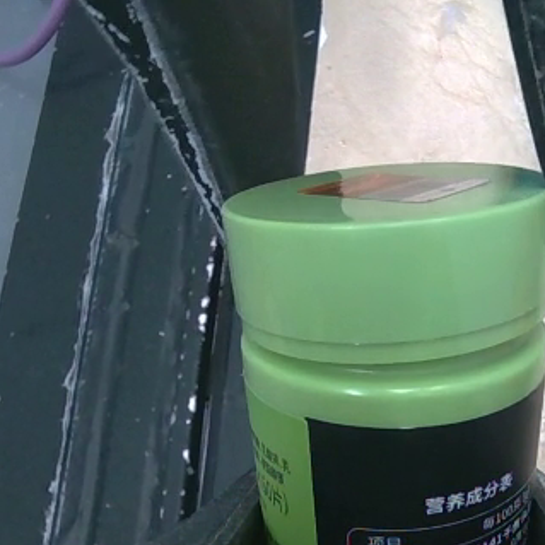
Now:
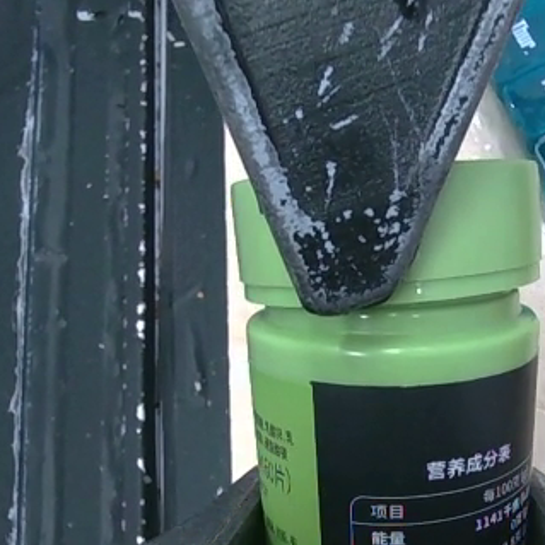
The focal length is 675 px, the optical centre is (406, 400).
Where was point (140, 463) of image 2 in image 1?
[186, 454]
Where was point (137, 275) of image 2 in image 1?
[205, 270]
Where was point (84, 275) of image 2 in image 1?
[153, 263]
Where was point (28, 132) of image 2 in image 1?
[116, 117]
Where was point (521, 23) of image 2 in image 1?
out of view
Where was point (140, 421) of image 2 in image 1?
[191, 412]
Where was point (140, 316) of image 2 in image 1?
[204, 310]
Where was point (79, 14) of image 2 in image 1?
hidden
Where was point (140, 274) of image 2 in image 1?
[209, 268]
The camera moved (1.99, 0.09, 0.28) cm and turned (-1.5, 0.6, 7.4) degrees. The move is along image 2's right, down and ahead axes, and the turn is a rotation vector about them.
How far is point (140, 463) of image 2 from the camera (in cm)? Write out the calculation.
Same point in image 1: (186, 454)
Lens distortion: small
Without the rotation = (186, 454) rotated by (1.5, -0.6, -7.4) degrees = (186, 465)
Shift in x = 186 - 140 = 46 px
Pixels from centre = 186 - 406 = -220 px
Depth = (focal length * move right - pixels from centre * move ahead) / shift = (675 * 1.99 - (-220) * 0.28) / 46 = (1343.25 - (-61.6)) / 46 = 1404.85 / 46 = 30.5 cm
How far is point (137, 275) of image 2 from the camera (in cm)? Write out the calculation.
Same point in image 1: (205, 270)
Lens distortion: small
Without the rotation = (205, 270) rotated by (1.5, -0.6, -7.4) degrees = (180, 279)
Shift in x = 180 - 137 = 43 px
Pixels from centre = 180 - 406 = -226 px
Depth = (focal length * move right - pixels from centre * move ahead) / shift = (675 * 1.99 - (-226) * 0.28) / 43 = (1343.25 - (-63.28)) / 43 = 1406.53 / 43 = 32.7 cm
